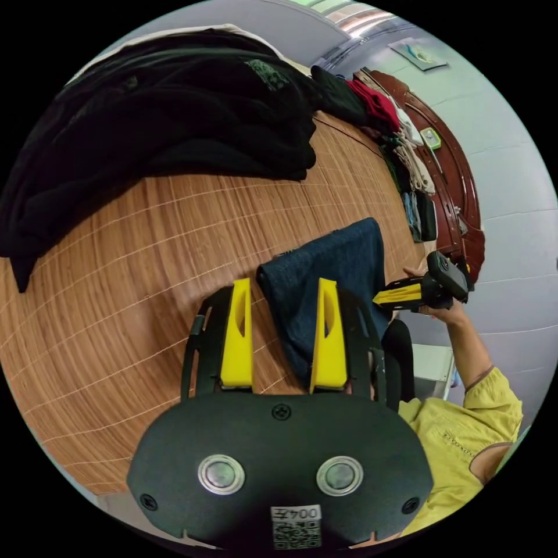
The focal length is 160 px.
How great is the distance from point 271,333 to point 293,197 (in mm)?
329

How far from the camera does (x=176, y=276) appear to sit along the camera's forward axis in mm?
240

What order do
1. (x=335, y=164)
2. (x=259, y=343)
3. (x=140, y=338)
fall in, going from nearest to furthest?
(x=140, y=338) → (x=259, y=343) → (x=335, y=164)

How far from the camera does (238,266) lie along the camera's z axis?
298 mm

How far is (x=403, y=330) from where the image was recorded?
655 mm

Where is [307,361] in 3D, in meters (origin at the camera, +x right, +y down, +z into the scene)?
(0.046, 0.133, 0.265)

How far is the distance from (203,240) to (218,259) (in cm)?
4.4

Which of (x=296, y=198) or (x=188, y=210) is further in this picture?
(x=296, y=198)

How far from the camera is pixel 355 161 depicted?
61.2 centimetres

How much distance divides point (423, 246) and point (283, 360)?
1625mm

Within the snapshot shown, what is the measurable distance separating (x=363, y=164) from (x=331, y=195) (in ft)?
1.562

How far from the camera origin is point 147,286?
0.213 meters

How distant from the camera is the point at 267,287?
22.0cm

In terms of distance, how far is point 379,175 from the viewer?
2.527 ft

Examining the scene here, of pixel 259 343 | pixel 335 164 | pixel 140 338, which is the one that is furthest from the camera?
pixel 335 164

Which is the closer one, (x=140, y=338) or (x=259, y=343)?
(x=140, y=338)

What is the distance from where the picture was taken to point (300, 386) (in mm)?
339

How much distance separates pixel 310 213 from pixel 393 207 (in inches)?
31.41

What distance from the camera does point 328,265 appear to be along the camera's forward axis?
283 millimetres

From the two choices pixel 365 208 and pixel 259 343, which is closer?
pixel 259 343

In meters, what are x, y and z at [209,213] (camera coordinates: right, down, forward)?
(-0.133, -0.135, 0.275)

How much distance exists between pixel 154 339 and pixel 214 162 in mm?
331

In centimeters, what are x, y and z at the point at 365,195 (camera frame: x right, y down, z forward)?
(37.2, -39.5, 60.4)
